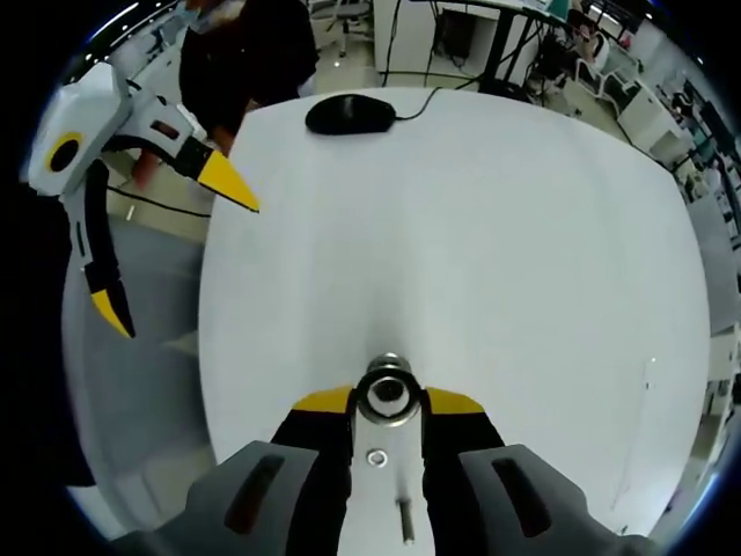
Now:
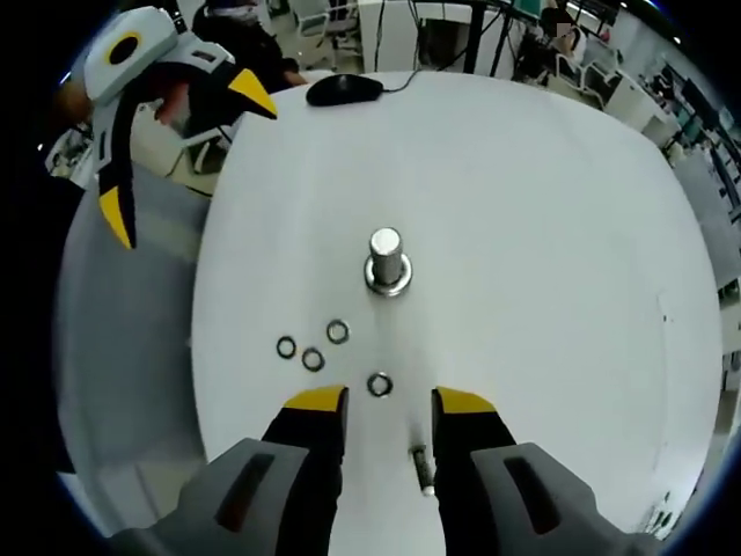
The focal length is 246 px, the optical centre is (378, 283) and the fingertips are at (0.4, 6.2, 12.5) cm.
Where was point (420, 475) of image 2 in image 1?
[404, 526]
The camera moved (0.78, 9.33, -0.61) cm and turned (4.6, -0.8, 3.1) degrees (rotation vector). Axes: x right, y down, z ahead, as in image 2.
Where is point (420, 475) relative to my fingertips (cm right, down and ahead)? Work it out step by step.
Same point in image 1: (404, 526)
Lens distortion: too large to triangulate
Depth ≈ 13.6 cm
Right of the camera ≈ 3.0 cm
Down from the camera ≈ 13.9 cm
Offset = (right, down, depth) − fingertips = (3.0, 13.9, 13.6) − (0.4, 6.2, 12.5) = (2.6, 7.7, 1.1) cm
Would the fingertips close on that exact spot? no
